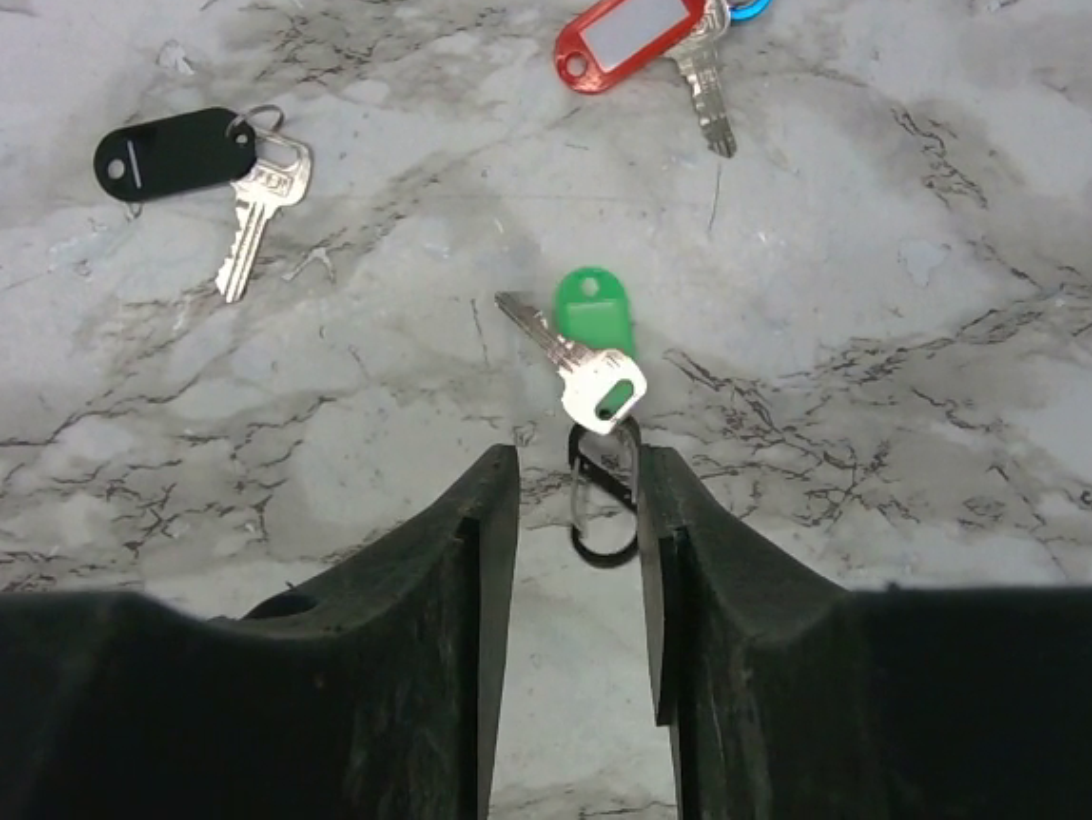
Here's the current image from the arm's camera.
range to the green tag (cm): 22.9
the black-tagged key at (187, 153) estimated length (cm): 4.8
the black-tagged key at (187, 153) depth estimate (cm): 22.2
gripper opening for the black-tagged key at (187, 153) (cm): 2.2
